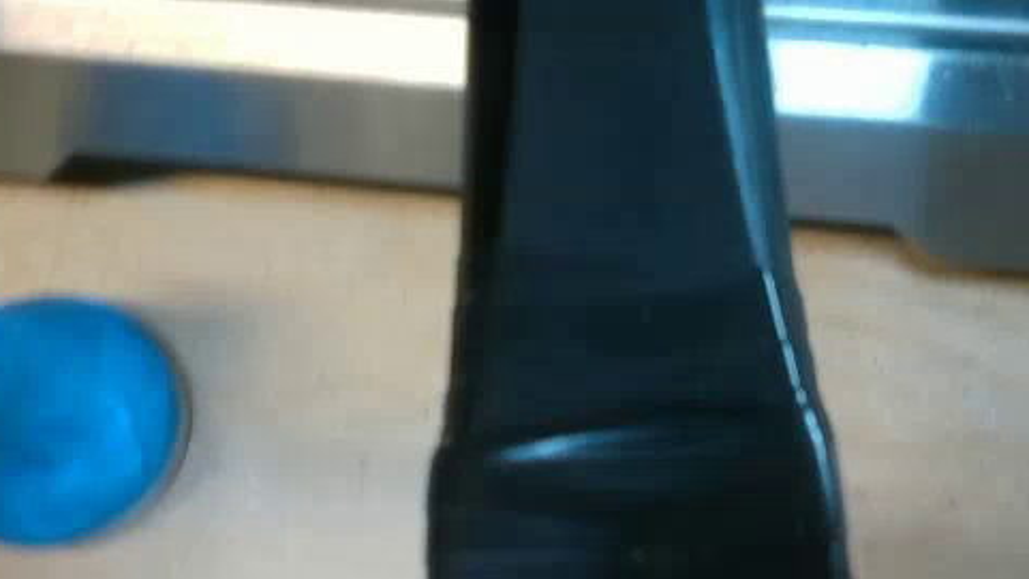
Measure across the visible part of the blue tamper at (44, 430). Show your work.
True size: about 4.8 cm
Opposite edges: (44, 298), (44, 545)
Size in the image = 545 - 298 = 247 px
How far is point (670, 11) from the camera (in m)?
0.09
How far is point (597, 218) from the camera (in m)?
0.09
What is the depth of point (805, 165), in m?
0.22
